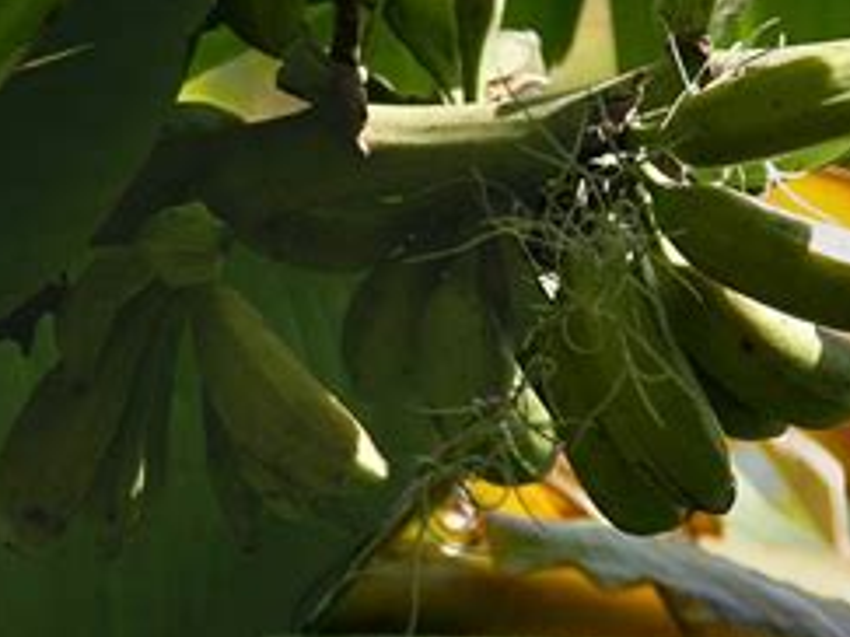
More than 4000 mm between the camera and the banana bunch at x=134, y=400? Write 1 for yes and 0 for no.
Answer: 0
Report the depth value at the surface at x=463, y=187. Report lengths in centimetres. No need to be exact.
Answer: roughly 208 cm
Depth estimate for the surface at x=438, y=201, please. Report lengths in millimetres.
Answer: roughly 2094 mm
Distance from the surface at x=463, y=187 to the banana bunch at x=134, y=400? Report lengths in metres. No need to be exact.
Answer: roughly 0.20 m
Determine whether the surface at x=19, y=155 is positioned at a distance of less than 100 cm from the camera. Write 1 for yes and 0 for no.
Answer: 0
